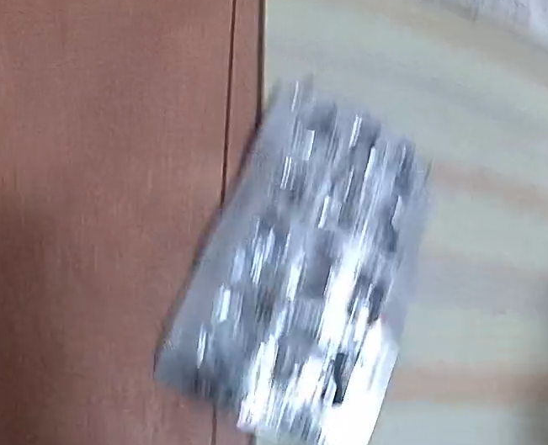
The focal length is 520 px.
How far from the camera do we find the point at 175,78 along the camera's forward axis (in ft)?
0.674

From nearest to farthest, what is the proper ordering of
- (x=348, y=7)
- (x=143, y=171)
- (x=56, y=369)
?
(x=56, y=369) < (x=143, y=171) < (x=348, y=7)

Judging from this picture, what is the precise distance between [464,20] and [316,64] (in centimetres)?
12.0

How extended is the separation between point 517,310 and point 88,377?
184mm

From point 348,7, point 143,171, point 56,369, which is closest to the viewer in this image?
point 56,369

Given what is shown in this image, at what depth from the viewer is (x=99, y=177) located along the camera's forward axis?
0.180 m

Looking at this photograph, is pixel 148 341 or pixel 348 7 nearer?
pixel 148 341

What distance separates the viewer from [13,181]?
0.558 feet

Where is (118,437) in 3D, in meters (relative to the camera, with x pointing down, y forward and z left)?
(0.067, 0.148, 0.050)

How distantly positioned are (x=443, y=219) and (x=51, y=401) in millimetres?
174

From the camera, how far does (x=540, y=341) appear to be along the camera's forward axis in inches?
8.50

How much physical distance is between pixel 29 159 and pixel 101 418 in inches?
3.84

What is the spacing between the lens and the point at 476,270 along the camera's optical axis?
217mm

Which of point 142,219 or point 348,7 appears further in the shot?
point 348,7

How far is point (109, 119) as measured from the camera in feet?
0.624

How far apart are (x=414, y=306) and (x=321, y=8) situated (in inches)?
6.07

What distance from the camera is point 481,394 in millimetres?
195

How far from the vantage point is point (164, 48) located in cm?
21.0

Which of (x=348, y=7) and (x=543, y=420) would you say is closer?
(x=543, y=420)

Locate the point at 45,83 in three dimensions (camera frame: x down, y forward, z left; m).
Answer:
(-0.060, 0.188, 0.088)

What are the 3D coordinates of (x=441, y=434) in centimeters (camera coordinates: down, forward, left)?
(8.0, 18.3, -6.7)

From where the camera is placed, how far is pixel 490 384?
0.650 ft

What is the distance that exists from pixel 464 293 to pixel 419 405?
55 millimetres
